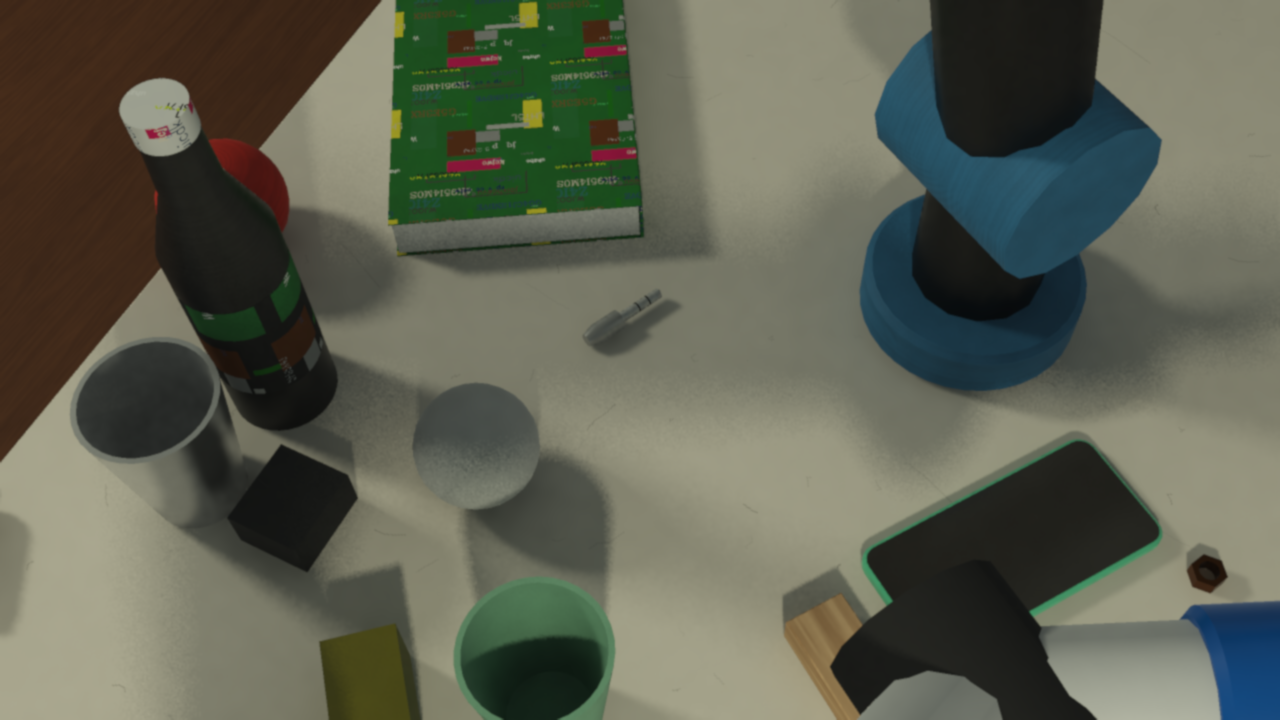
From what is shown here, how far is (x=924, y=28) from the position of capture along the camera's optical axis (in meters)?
0.932

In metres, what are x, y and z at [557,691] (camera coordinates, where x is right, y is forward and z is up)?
(-0.041, 0.683, -0.164)

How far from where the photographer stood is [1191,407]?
2.509 ft

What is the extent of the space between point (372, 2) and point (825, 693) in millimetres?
1799

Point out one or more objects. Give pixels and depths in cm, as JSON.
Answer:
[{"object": "bottle", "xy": [229, 267], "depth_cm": 65.6}, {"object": "phone", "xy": [1027, 531], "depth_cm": 71.8}]

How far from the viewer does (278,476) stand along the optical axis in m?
0.728

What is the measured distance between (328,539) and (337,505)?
0.067 ft

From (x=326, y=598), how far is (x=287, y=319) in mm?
147

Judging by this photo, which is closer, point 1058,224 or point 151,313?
point 1058,224

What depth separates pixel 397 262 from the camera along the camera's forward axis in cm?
83.7

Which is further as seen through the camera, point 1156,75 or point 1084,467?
point 1156,75

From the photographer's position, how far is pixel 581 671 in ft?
2.219

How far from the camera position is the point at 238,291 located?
668 mm

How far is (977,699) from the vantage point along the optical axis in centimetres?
41.8

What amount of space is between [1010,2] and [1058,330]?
25.8 centimetres

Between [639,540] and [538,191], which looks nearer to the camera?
[639,540]

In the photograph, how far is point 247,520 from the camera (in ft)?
2.345

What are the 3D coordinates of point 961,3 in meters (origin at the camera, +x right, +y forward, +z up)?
(0.130, 0.559, 0.145)
